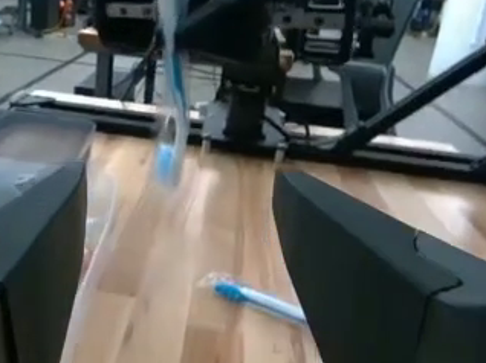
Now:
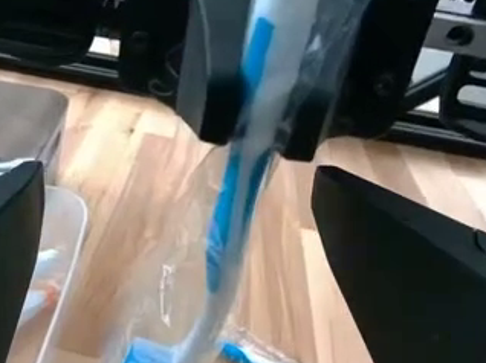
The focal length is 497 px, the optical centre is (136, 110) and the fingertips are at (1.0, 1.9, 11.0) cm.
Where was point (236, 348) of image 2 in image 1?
[232, 287]
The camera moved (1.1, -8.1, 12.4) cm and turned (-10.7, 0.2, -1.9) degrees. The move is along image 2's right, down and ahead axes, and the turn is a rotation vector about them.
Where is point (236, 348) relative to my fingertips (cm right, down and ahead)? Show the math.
In image 1: (232, 287)
Lens distortion: small
Without the rotation = (232, 287) rotated by (10.7, -0.2, 1.9) degrees = (222, 191)
Shift in y = 191 - 348 = -157 px
Pixels from centre = 191 - 110 = 81 px
Depth = (focal length · move down - pixels from centre · move ahead) / shift = (497 · (-8.1) - 81 · 12.4) / (-157) = (-4025.7 - 1004.4) / (-157) = -5030.1 / (-157) = 32.0 cm
Right of the camera ≈ 6.4 cm
Down from the camera ≈ 15.5 cm
Offset = (right, down, depth) - fingertips = (6.4, 15.5, 32.0) - (1.0, 1.9, 11.0) = (5.4, 13.6, 21.0) cm
Between the fingers? no
